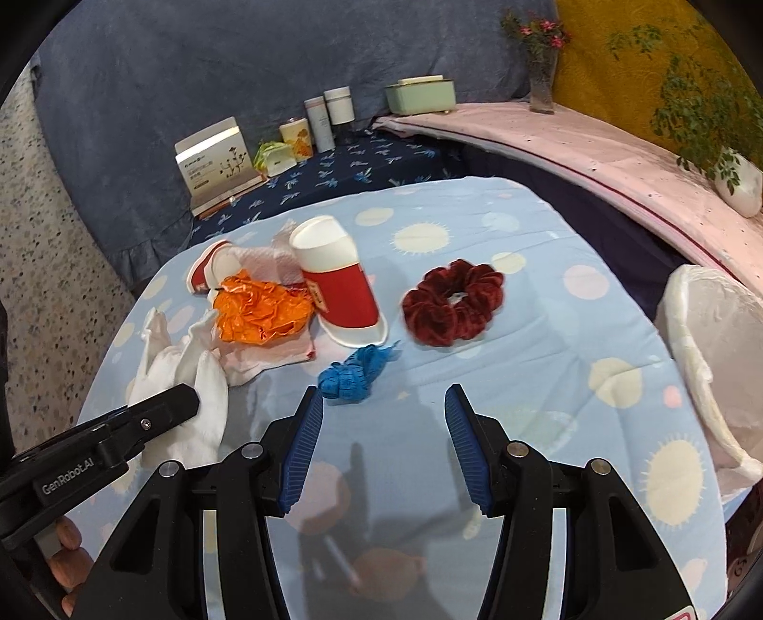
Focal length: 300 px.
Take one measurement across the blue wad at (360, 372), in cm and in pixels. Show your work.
True size ≈ 2.8 cm
Opposite edges: (351, 354), (370, 390)
Size in pixels = √((370 − 351)² + (390 − 354)²) = 41 px
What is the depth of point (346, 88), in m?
0.708
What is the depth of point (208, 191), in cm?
66.1
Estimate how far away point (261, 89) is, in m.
0.617
